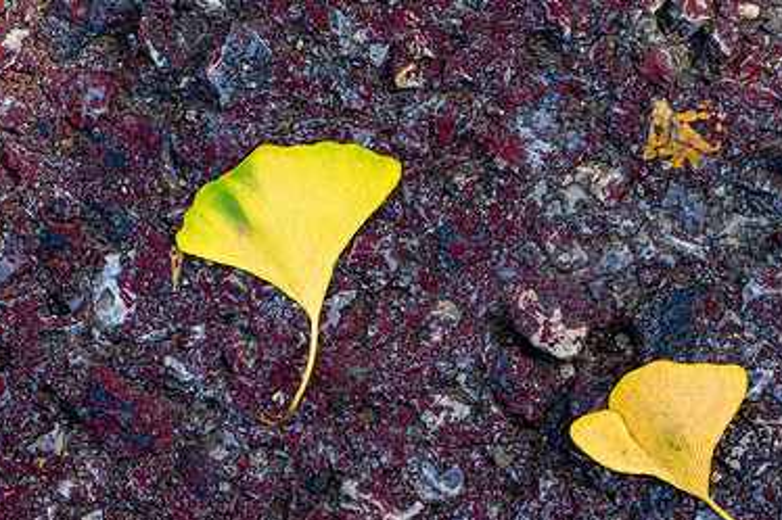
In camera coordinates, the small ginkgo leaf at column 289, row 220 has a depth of 196 mm.
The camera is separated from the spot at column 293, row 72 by 201 mm.
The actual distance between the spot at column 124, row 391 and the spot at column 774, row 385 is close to 143 mm.
